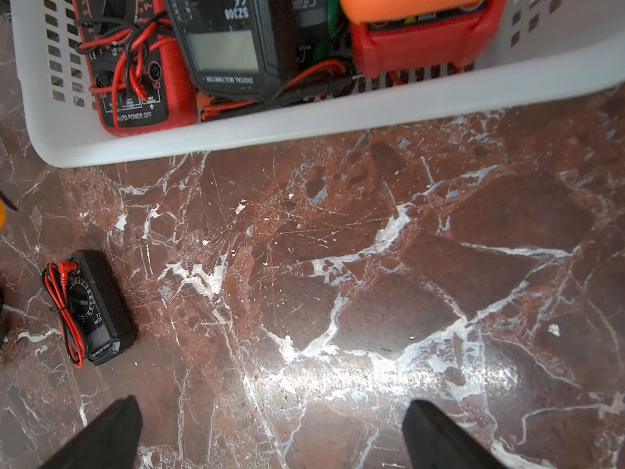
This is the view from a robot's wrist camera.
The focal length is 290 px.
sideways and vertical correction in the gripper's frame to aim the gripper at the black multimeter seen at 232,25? 1.9 cm left, 11.5 cm up.
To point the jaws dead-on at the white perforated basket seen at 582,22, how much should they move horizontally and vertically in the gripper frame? 12.6 cm right, 11.2 cm up.
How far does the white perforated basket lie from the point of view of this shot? 11.7 cm.
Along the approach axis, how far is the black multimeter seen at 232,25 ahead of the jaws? 10.6 cm.
